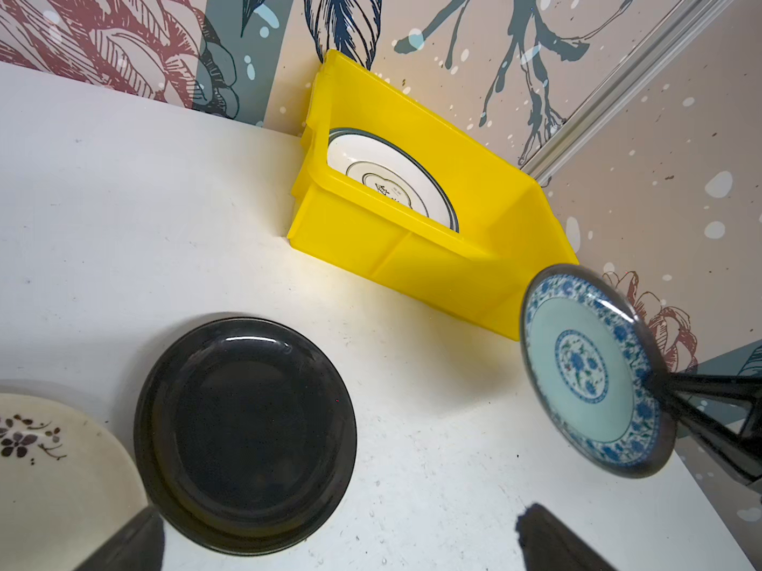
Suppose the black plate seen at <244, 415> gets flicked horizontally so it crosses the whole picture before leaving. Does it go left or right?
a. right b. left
a
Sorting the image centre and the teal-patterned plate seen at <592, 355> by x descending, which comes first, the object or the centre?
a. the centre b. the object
b
